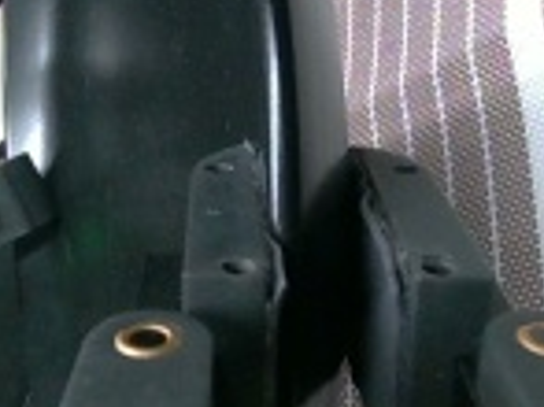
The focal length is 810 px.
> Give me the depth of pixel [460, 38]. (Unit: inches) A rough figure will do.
roughly 9 inches
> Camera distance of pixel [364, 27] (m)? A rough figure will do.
roughly 0.27 metres
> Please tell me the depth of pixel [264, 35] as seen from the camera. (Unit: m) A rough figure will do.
roughly 0.09 metres
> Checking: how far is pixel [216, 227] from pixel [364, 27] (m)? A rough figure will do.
roughly 0.20 metres
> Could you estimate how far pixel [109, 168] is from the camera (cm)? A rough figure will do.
roughly 22 centimetres
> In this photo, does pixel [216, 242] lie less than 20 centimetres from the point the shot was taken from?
yes
